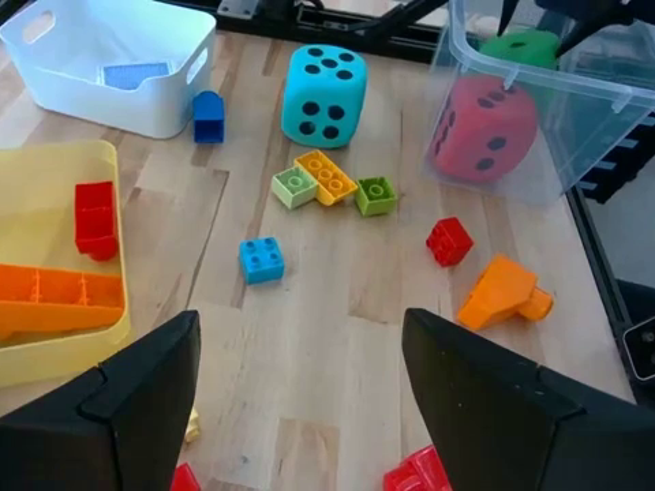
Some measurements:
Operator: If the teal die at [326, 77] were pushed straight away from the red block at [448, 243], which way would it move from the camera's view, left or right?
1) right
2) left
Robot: 2
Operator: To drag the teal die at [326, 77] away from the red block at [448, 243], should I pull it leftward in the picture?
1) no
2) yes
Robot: 2
